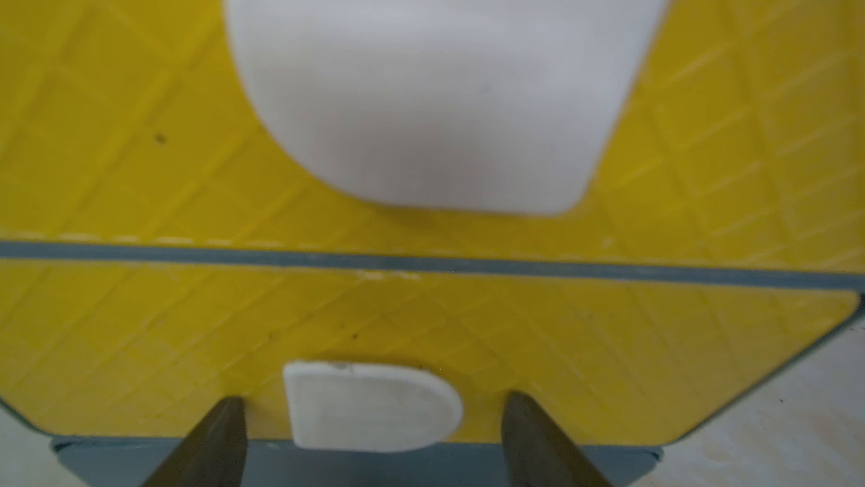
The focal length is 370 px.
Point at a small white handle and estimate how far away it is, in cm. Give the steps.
Location: (372, 408)
Edges: (288, 404), (464, 412)
Apparent size = sqrt((464 - 288)^2 + (412 - 404)^2) = 176 px
True size ≈ 4.2 cm
Distance = focal length * true size / apparent size = 370 * 4.2 / 176 = 8.8 cm
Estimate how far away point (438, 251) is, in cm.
6.6
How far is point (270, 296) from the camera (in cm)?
7.2
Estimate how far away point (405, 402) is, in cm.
8.7
